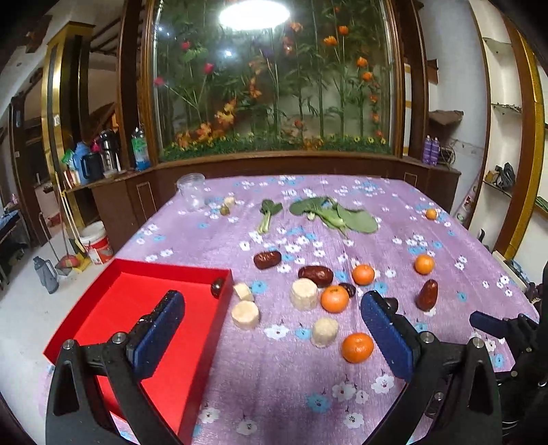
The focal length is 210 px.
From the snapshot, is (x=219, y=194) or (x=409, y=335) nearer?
(x=409, y=335)

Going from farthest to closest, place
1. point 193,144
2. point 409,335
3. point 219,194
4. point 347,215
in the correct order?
point 193,144 > point 219,194 > point 347,215 > point 409,335

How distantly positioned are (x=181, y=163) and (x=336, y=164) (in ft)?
3.445

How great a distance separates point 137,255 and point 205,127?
1.156m

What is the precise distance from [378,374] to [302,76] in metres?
1.510

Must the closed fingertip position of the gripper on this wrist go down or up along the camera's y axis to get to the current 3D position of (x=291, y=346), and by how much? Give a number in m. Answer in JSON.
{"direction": "down", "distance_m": 0.096}

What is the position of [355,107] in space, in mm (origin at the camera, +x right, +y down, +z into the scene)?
(584, -876, 1229)

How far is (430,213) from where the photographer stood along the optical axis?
0.448m

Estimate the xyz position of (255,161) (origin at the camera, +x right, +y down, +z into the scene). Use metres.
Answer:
(-0.115, -0.452, 1.315)

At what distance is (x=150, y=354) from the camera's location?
0.208ft

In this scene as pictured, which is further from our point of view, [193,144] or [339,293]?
[193,144]

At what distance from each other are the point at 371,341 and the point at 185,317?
22.8 cm

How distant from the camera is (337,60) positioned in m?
1.036

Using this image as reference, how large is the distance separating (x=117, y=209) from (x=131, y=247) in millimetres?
1281

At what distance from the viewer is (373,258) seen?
1.102 ft

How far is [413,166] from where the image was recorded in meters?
1.248

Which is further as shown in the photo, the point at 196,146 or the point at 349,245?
the point at 196,146

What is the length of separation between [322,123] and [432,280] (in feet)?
4.435

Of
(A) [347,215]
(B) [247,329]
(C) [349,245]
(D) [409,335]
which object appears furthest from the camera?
(A) [347,215]

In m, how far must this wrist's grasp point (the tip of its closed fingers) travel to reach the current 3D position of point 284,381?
0.126

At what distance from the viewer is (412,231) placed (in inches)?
16.05

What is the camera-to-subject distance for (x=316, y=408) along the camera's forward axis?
0.472 feet

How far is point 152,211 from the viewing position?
56.00 inches

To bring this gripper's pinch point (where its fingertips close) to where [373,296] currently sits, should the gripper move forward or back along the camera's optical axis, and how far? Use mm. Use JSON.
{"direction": "back", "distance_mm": 33}

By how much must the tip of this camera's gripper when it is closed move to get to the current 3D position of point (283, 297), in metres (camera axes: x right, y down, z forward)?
(0.014, 0.057, 0.148)

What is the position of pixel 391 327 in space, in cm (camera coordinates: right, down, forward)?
(5.0, 4.1, 7.3)

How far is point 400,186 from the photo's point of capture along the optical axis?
0.657m
